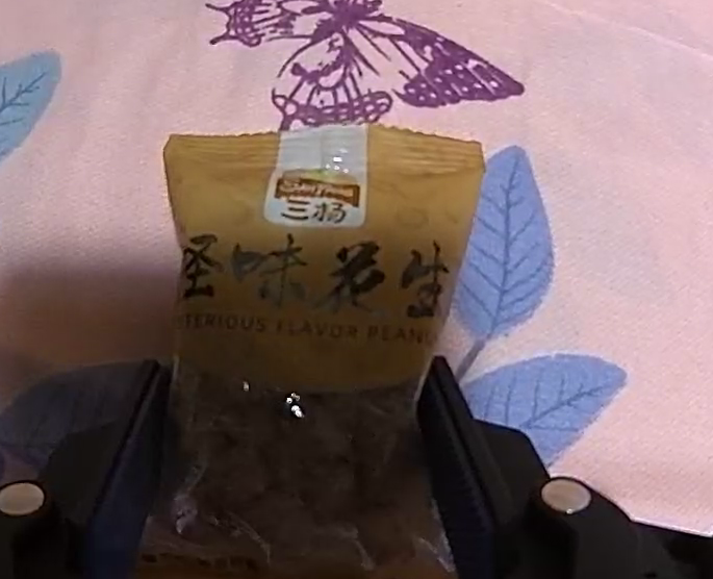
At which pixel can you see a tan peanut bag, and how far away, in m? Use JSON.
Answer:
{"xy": [316, 284], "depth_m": 0.108}

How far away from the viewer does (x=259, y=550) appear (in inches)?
3.94

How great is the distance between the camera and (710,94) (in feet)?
0.513

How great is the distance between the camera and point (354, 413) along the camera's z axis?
10.4 centimetres

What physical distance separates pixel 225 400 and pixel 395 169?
52 mm

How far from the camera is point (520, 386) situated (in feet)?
0.435

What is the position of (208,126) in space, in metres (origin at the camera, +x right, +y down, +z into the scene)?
(-0.034, -0.038, 0.143)

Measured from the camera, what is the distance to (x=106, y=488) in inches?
3.05

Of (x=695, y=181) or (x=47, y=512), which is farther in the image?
(x=695, y=181)

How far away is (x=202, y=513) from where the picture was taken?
3.98 inches

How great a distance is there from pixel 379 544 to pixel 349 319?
3.9cm

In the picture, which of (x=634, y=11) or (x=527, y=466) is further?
(x=634, y=11)

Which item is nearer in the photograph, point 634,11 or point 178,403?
point 178,403

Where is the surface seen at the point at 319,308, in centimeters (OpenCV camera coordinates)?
(-0.6, 0.3, 10.7)

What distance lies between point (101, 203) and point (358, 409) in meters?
0.077

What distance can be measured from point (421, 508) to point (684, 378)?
7.4 centimetres

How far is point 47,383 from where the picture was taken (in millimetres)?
125

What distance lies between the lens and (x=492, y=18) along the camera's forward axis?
15.7 cm
